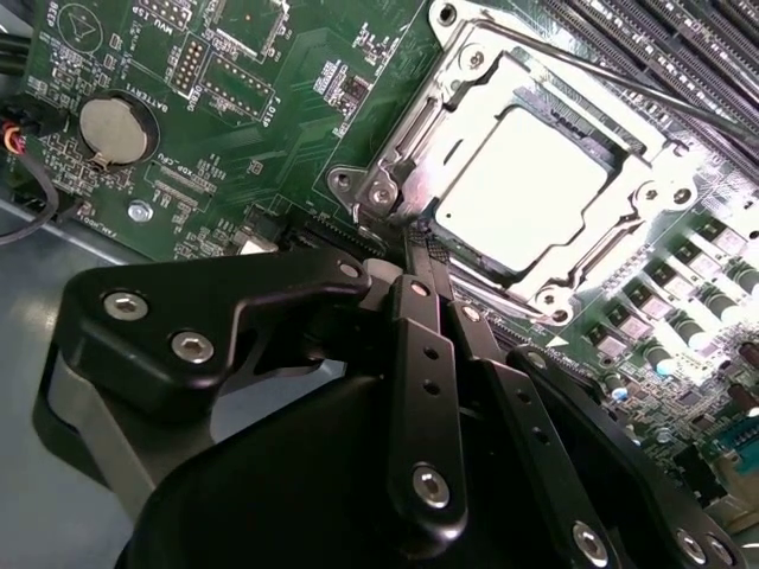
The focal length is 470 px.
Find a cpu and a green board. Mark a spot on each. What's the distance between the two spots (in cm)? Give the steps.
Cpu: at (521, 196), depth ≈ 14.4 cm
Green board: at (238, 71), depth ≈ 13.5 cm
Offset in the image plane ≈ 9.1 cm
Depth offset = 14.4 - 13.5 = 0.9 cm
Distance = √(offset in the image plane² + depth offset²) = √(9.1² + 0.9²) = 9.1 cm
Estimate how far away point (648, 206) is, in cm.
14.6
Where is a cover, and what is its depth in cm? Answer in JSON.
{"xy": [469, 83], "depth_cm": 13.0}
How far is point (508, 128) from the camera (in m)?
0.13
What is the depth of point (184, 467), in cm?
6.3
